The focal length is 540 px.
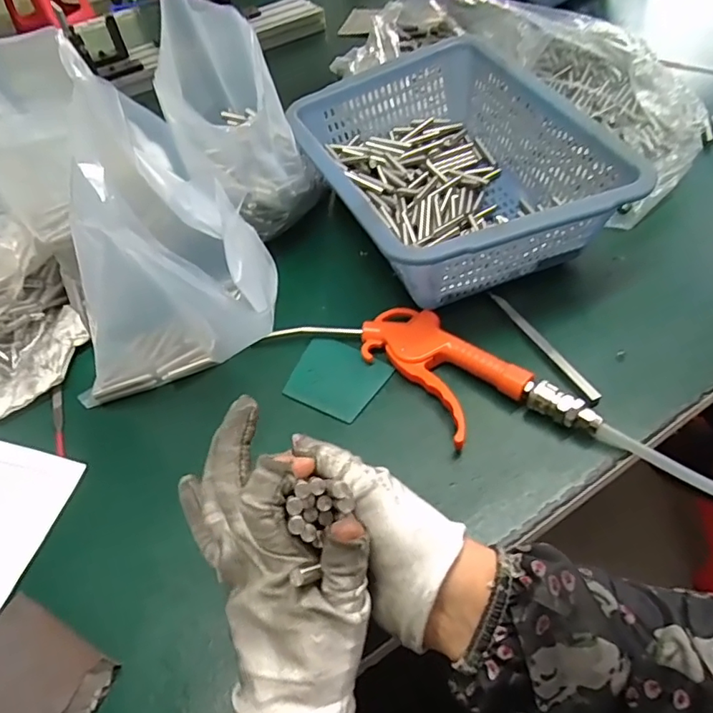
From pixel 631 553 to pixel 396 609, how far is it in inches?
41.35

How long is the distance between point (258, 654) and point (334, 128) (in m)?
0.53

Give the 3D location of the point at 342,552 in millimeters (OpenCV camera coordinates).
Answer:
(-6, 87, 240)

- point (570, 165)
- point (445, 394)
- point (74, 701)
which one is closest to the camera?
point (74, 701)

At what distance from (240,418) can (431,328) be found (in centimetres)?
21.4

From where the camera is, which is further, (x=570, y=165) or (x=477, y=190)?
(x=477, y=190)

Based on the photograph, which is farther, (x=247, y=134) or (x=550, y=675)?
(x=247, y=134)

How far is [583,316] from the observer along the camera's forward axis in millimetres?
483

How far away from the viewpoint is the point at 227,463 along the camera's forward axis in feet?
0.88

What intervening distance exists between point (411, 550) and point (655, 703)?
0.12 metres

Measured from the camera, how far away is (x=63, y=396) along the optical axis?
1.510 feet

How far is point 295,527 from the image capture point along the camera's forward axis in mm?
245

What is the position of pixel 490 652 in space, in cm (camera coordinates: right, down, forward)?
(6.1, 13.5, 24.6)

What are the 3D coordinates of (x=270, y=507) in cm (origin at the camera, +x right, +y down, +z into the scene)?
(-3.9, 6.9, 24.5)

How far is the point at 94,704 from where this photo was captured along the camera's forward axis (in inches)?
12.05

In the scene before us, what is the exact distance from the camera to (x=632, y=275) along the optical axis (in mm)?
488

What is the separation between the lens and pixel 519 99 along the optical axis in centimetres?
53.8

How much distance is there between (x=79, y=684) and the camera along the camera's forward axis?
11.73 inches

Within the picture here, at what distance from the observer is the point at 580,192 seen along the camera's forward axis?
496mm

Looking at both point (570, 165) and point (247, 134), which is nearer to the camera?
point (247, 134)

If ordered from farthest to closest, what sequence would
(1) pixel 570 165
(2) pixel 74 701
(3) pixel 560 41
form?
(3) pixel 560 41 → (1) pixel 570 165 → (2) pixel 74 701

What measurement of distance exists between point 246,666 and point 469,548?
120 mm

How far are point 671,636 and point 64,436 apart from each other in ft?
1.40
